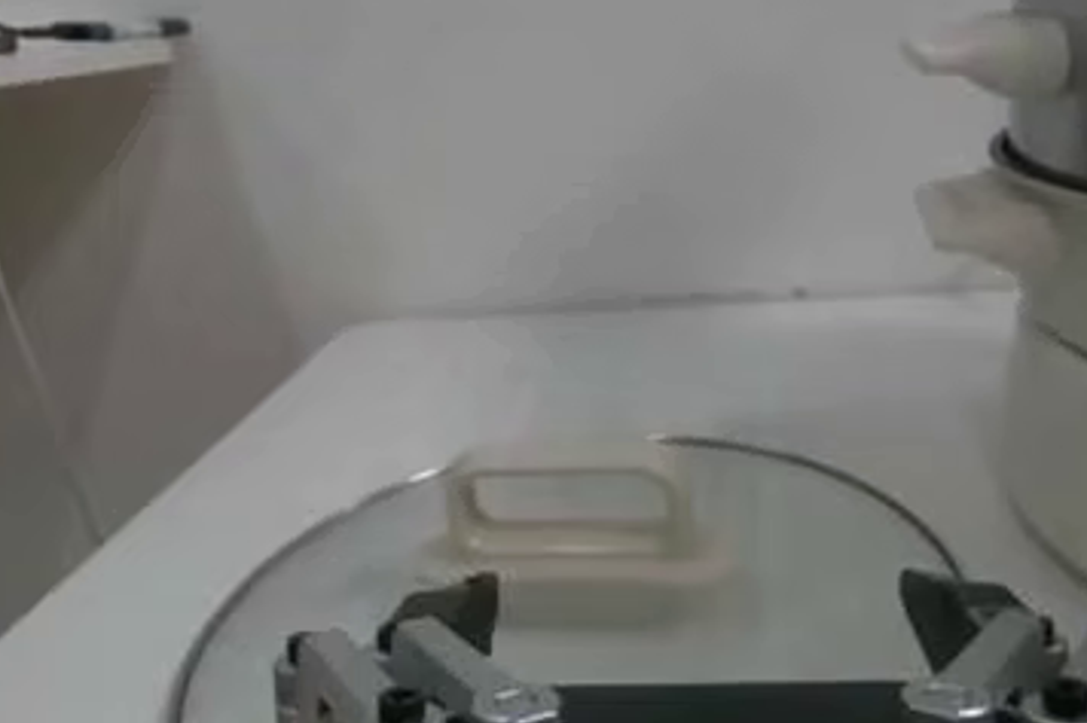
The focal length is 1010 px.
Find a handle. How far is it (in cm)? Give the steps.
Location: (984, 221)
Edge pixels: (974, 255), (1005, 179)
Size in the image = √((1005 - 974)² + (255 - 179)²) = 82 px
Physical size ≈ 3.1 cm
Distance = focal length · physical size / size in the image = 1010 · 3.1 / 82 = 38.2 cm
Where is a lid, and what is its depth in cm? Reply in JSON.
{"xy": [758, 599], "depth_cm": 38.0}
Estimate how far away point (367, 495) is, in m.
0.486
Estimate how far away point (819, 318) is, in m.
0.667
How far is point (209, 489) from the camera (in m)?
0.503
